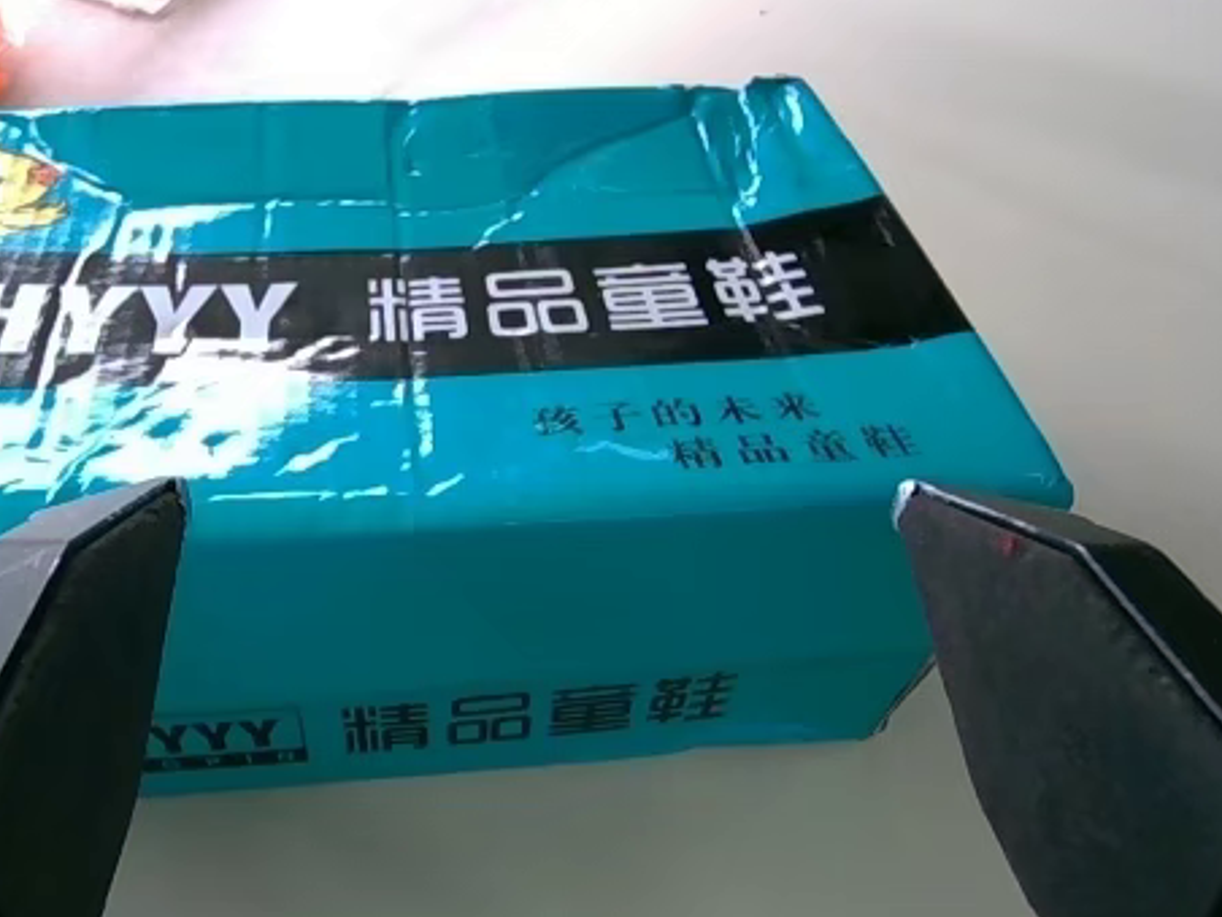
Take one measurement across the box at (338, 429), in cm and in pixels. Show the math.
Physical size ≈ 14.1 cm
Edge pixels: (323, 102), (354, 778)
Size in the image = sqrt((354 - 323)^2 + (778 - 102)^2) = 677 px
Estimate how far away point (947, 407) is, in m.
0.17
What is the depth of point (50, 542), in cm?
8.0
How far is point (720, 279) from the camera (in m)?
0.19
